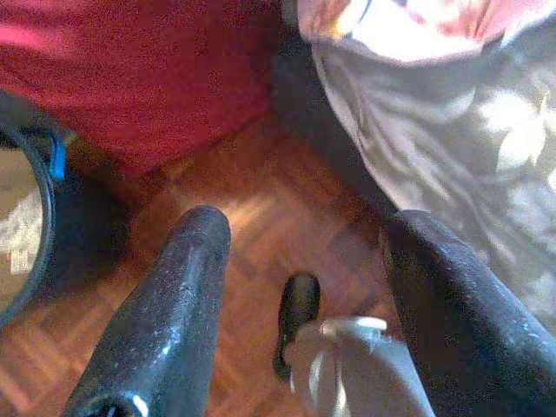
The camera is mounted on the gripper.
Prompt: Guess how far the surface at (321, 245) is from the lens.
Response: About 26.4 inches from the camera.

Prompt: Guess how far the surface at (177, 131) is from the lens.
Response: About 22.2 inches from the camera.

Prompt: Guess how far the surface at (148, 212) is from the lens.
Response: About 27.0 inches from the camera.

